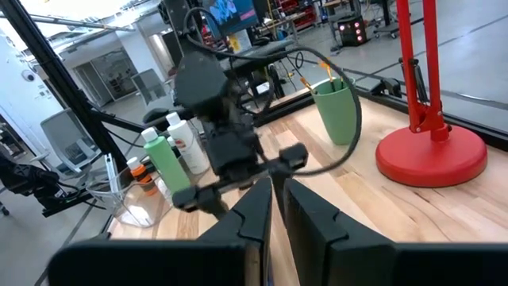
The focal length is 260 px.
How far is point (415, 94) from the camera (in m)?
0.364
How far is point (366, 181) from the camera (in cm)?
42.9
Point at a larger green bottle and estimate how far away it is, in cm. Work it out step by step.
Pixel: (157, 148)
Opposite edges: (154, 165), (174, 154)
Size in pixels = √((174 - 154)² + (165 - 154)²) = 23 px
True size ≈ 4.8 cm
Depth = focal length · true size / size in pixels = 260 · 4.8 / 23 = 54.3 cm
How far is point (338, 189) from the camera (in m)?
0.436
